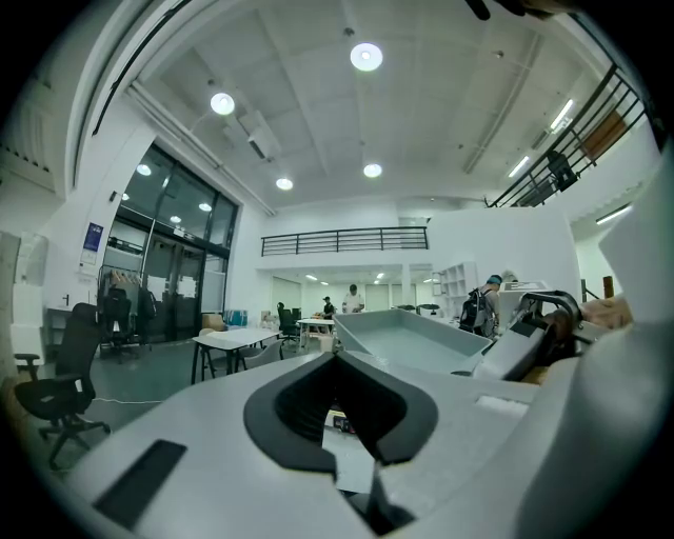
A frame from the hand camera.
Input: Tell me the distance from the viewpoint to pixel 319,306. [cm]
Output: Approximately 905.8 centimetres.
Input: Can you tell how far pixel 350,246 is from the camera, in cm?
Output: Approximately 537.8 centimetres.
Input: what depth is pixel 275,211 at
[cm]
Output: Approximately 631.4 centimetres.
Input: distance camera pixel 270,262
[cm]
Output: Approximately 573.6 centimetres.
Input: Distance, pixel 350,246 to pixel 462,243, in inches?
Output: Approximately 132.5 inches.
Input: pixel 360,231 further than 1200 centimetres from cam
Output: No.
